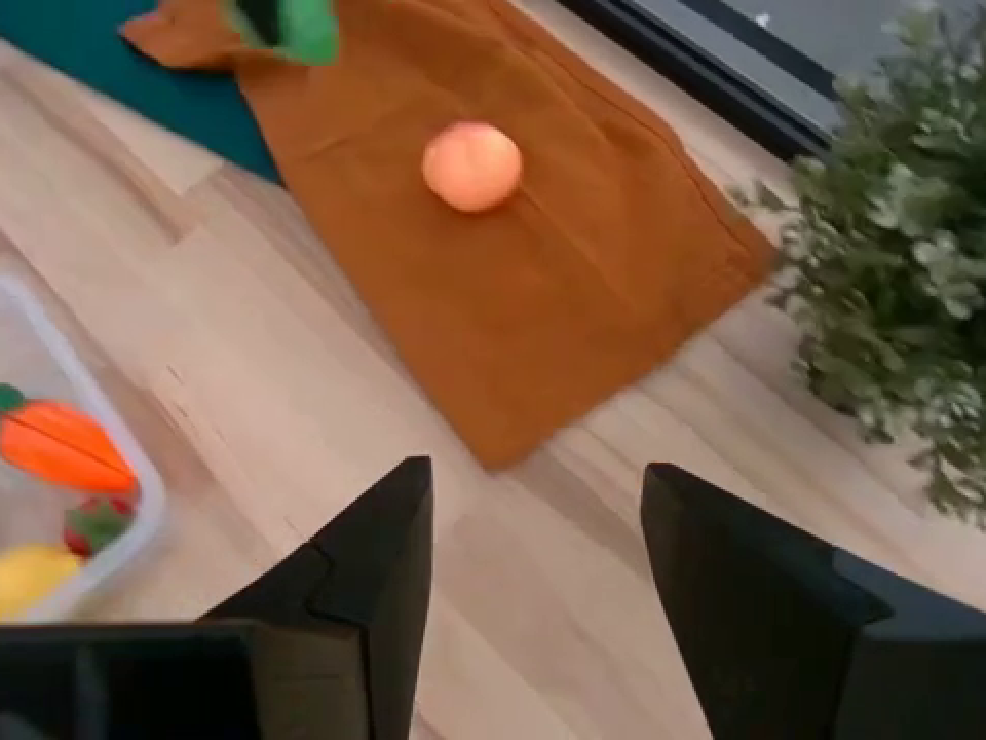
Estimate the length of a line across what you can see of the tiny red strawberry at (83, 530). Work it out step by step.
Real size ~ 2.8 cm
Edge pixels: (66, 544), (114, 508)
Size in the image = sqrt((114 - 66)**2 + (544 - 508)**2) = 60 px
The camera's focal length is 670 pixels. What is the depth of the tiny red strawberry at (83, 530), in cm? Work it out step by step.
Distance = focal length * real size / size in the image = 670 * 2.8 / 60 = 31.3 cm
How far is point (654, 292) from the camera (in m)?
0.389
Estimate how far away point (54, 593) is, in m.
0.280
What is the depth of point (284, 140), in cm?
42.9
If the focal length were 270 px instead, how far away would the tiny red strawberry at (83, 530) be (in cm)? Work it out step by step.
Distance = focal length * real size / size in the image = 270 * 2.8 / 60 = 12.6 cm
